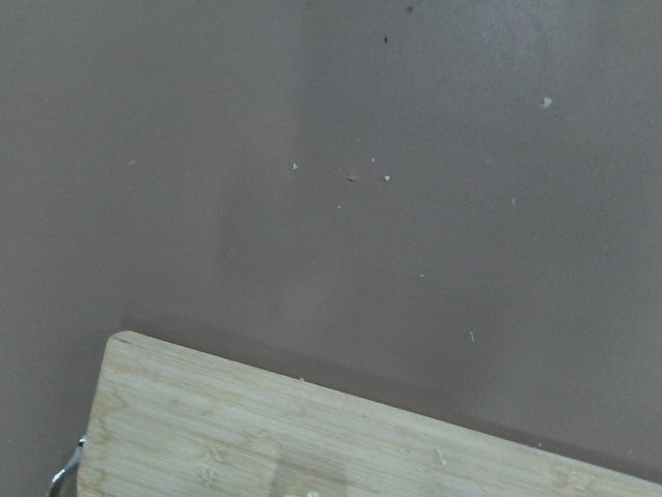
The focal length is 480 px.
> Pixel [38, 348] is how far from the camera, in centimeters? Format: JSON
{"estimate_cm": 28}
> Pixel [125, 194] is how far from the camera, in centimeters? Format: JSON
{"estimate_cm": 27}
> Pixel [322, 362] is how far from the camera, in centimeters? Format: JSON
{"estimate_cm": 26}
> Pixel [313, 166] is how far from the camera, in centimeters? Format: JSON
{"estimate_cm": 26}
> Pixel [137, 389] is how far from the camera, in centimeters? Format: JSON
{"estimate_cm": 25}
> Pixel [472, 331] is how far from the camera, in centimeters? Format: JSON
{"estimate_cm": 25}
